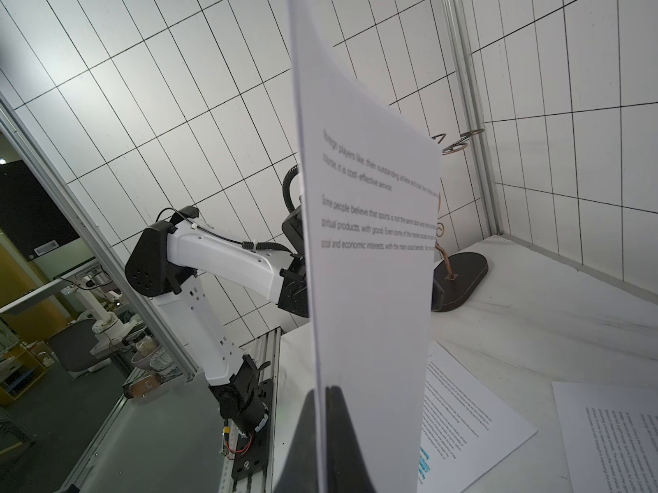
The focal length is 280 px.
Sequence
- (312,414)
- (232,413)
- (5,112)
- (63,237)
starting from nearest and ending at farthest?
(312,414) < (232,413) < (5,112) < (63,237)

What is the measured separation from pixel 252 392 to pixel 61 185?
62.9cm

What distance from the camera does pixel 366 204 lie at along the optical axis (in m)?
0.09

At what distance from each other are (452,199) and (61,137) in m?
1.00

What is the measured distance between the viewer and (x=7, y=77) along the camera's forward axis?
0.57m

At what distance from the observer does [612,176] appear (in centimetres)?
48.6

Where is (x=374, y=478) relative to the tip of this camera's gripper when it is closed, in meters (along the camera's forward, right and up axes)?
(0.012, 0.019, -0.034)

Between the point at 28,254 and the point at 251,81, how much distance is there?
0.72 metres

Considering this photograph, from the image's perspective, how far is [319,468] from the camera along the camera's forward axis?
62 mm

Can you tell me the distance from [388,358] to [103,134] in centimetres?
80.4

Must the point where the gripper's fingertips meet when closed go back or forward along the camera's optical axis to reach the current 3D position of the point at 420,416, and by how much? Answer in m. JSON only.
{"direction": "forward", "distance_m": 0.055}

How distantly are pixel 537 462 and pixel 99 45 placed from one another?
1033mm

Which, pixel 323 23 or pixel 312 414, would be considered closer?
pixel 312 414

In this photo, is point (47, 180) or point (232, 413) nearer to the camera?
point (232, 413)

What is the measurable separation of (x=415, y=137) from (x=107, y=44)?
78.2 centimetres

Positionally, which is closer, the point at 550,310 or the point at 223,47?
the point at 550,310

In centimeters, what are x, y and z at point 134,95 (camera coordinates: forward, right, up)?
(61.8, -44.4, 32.0)

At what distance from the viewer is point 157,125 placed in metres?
0.64

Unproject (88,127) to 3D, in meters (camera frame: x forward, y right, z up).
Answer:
(0.620, -0.552, 0.255)

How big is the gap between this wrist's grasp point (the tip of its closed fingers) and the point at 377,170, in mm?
77

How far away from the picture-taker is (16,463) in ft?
6.20

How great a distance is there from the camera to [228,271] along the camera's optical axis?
39.7 cm

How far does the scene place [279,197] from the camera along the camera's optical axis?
0.74 m

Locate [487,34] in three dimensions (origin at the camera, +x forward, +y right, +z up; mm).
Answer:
(612, 347, 435)

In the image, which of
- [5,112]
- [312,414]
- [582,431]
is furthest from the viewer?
[5,112]

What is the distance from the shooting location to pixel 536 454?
36.6 centimetres

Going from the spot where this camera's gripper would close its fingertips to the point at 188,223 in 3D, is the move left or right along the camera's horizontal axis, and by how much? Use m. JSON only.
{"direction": "left", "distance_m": 0.219}
